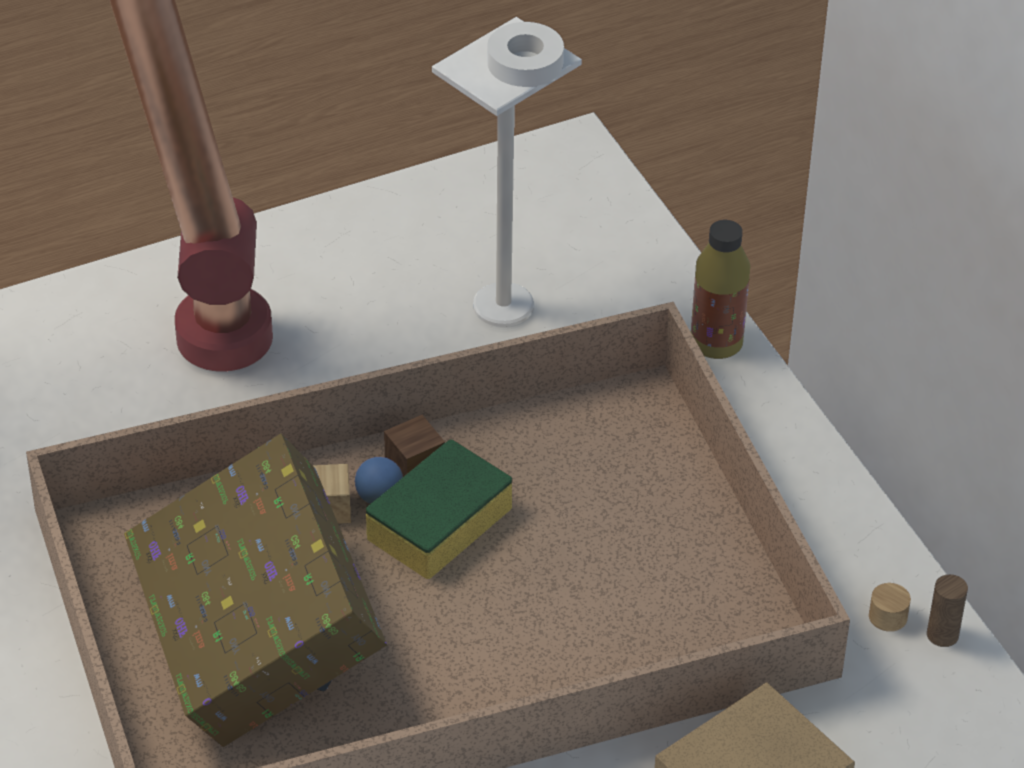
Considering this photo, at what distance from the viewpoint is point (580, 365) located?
2.661 meters

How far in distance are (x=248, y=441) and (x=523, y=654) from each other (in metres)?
0.329

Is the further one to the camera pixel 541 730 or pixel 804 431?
pixel 804 431

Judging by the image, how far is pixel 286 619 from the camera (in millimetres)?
2341

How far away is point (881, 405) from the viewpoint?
3.199 meters

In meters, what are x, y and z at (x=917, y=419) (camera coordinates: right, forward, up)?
(0.436, 3.127, -0.038)

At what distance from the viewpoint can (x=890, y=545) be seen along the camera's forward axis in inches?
100.32

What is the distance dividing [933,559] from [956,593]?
0.112 metres

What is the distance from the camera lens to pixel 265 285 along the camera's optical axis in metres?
2.774

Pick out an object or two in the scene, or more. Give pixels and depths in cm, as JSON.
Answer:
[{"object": "bottle", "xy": [721, 292], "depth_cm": 265.0}, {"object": "block", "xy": [411, 443], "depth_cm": 257.0}]

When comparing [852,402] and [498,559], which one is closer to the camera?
[498,559]

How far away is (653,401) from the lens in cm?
266.6

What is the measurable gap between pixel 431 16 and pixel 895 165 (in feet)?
5.566

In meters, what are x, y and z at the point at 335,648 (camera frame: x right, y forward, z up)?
(-0.142, 2.339, -0.213)

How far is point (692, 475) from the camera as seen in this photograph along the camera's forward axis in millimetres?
2601

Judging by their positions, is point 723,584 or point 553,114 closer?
point 723,584

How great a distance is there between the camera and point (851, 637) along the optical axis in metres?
2.474

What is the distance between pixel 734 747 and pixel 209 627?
437mm
